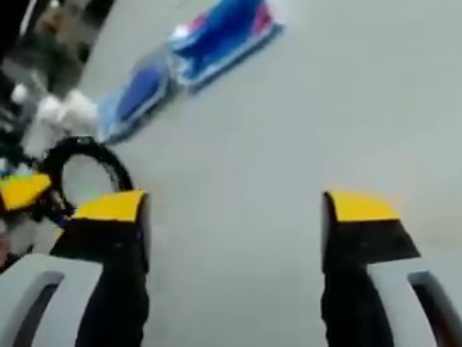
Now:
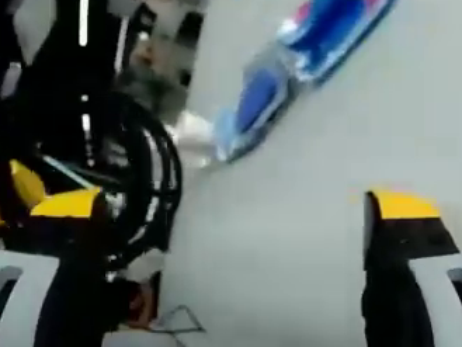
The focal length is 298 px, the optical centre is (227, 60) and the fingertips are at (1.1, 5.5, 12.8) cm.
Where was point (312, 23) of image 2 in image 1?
[201, 35]
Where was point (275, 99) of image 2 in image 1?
[155, 95]
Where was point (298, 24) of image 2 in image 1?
[189, 33]
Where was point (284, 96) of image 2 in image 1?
[163, 94]
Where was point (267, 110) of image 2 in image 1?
[146, 104]
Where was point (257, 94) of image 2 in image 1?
[140, 88]
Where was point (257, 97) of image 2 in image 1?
[139, 91]
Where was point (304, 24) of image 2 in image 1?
[193, 35]
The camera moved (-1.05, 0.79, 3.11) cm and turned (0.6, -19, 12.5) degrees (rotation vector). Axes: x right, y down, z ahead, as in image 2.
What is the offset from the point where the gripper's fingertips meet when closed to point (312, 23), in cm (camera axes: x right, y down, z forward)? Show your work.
Same point in image 1: (201, 35)
Lens distortion: too large to triangulate
Depth by eye ≈ 27.9 cm
Right of the camera ≈ 8.2 cm
Down from the camera ≈ -3.6 cm
Offset = (right, down, depth) − fingertips = (8.2, -3.6, 27.9) − (1.1, 5.5, 12.8) = (7.1, -9.1, 15.1) cm
Would the fingertips close on that exact spot? no
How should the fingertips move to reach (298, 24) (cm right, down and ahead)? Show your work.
Same point in image 1: (189, 33)
Lens distortion: too large to triangulate
Depth by eye ≈ 33.5 cm
Right of the camera ≈ 8.2 cm
Down from the camera ≈ -4.2 cm
Offset = (right, down, depth) − fingertips = (8.2, -4.2, 33.5) − (1.1, 5.5, 12.8) = (7.1, -9.7, 20.7) cm
Would the fingertips close on that exact spot? no
